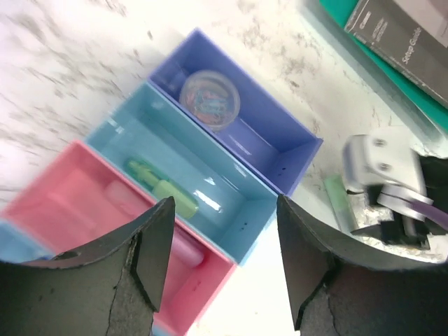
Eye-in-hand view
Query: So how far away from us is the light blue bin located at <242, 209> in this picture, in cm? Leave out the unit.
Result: 31.9
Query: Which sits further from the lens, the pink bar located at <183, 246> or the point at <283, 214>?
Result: pink bar located at <183, 246>
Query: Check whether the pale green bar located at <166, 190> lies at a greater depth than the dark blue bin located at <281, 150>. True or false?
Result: False.
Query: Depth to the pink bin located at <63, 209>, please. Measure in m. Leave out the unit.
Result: 0.261
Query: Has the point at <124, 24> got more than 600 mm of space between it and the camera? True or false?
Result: False.
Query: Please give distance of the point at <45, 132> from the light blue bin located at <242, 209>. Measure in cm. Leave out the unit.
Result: 21.9
